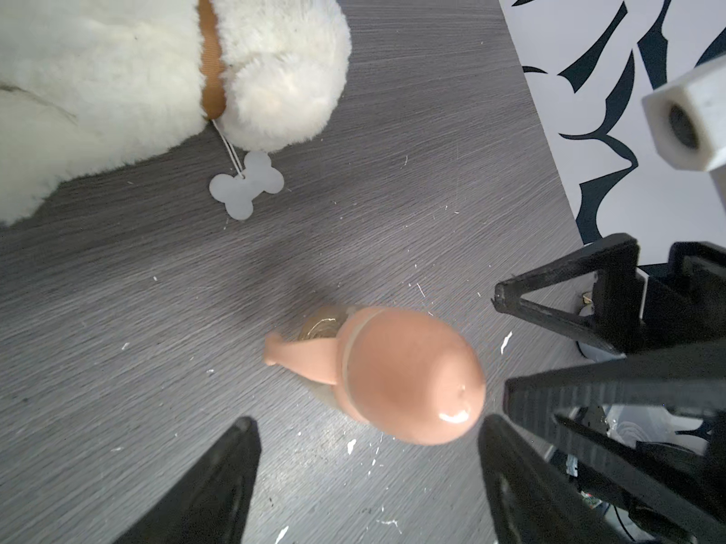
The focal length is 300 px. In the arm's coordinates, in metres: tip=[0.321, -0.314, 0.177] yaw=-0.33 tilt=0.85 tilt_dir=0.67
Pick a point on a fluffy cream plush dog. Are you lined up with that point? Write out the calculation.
Fluffy cream plush dog: at (61, 89)
Where the gripper would land if it went straight down: (253, 376)
Offset right in the image ≈ -0.109 m
Offset up in the image ≈ 0.129 m
Image right, in the arm's axes = (cos(yaw), sin(yaw)) = (cos(-0.33), sin(-0.33)) = (0.946, -0.324)
Image up, in the arm's axes = (-sin(yaw), cos(yaw)) = (0.324, 0.946)
Move = offset right × image right + offset up × image up = -0.109 × (0.946, -0.324) + 0.129 × (0.324, 0.946) = (-0.061, 0.157) m
Target = tip + move = (0.321, -0.314) + (-0.061, 0.157) = (0.260, -0.157) m
Length of the move = √((-0.061)² + 0.157²) = 0.168 m
Lined up (within 0.02 m)? 0.168 ≥ 0.02, so no
